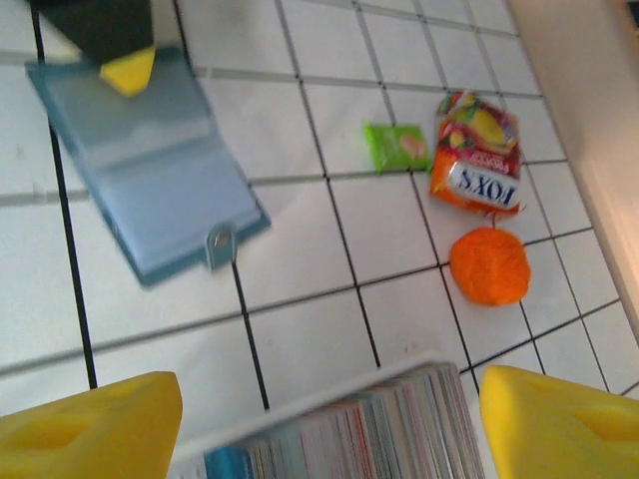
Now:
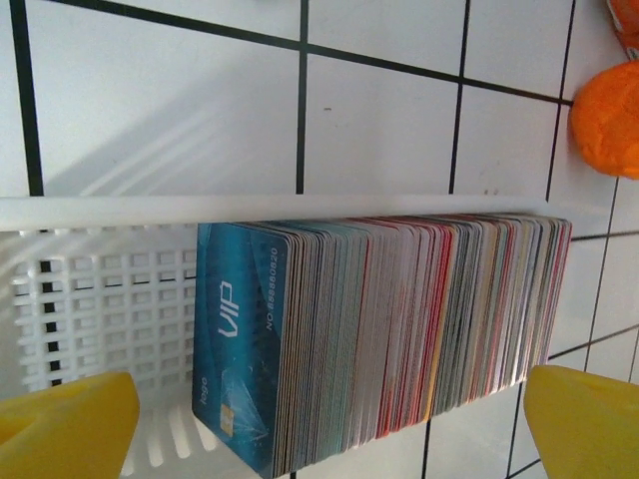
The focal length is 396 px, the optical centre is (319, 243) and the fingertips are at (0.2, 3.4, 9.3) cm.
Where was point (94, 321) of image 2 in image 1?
out of view
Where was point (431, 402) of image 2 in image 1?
out of view
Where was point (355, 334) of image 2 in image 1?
out of view
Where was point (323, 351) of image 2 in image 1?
out of view
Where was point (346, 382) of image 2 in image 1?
out of view
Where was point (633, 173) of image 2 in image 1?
[503, 302]
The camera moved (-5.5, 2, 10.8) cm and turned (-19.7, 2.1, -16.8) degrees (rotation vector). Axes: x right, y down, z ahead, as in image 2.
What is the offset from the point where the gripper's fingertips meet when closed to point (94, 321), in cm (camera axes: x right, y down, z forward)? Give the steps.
Match in image 1: out of view, so can't triangulate
Depth by eye ~ 14.5 cm
Right of the camera = (x - centre x) * depth / focal length = (94 - 319) * 14.5 / 396 = -8.2 cm
Down from the camera = (y - centre y) * depth / focal length = (321 - 243) * 14.5 / 396 = 2.9 cm
From the fingertips = (right, down, depth) - fingertips = (-8.2, 2.9, 14.5) - (0.2, 3.4, 9.3) = (-8.4, -0.5, 5.2) cm
Between the fingers? no
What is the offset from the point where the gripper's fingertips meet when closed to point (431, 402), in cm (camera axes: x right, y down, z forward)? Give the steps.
Match in image 1: out of view, so can't triangulate
Depth by eye ~ 16.5 cm
Right of the camera = (x - centre x) * depth / focal length = (431 - 319) * 16.5 / 396 = 4.7 cm
Down from the camera = (y - centre y) * depth / focal length = (402 - 243) * 16.5 / 396 = 6.6 cm
From the fingertips = (right, down, depth) - fingertips = (4.7, 6.6, 16.5) - (0.2, 3.4, 9.3) = (4.5, 3.2, 7.2) cm
Between the fingers? no
